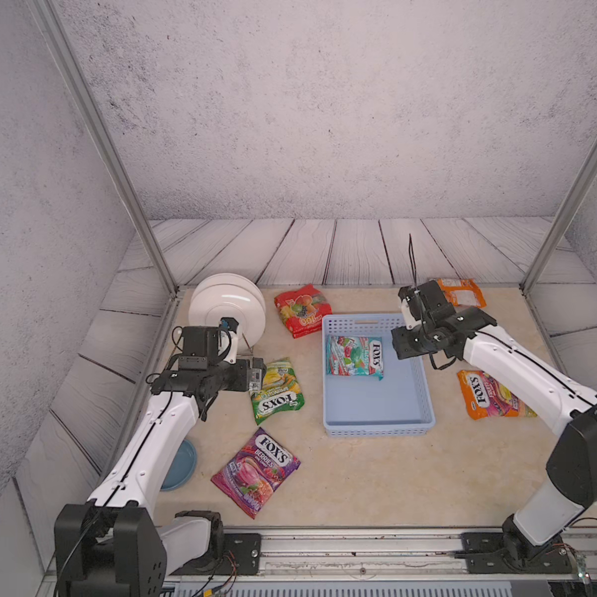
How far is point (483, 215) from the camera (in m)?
1.069
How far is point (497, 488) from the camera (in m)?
0.835
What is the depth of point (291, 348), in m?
1.079
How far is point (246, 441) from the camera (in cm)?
89.3
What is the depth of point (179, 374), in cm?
59.4
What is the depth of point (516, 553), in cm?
65.4
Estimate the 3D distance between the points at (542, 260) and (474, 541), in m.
0.824
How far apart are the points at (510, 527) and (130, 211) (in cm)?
113.5
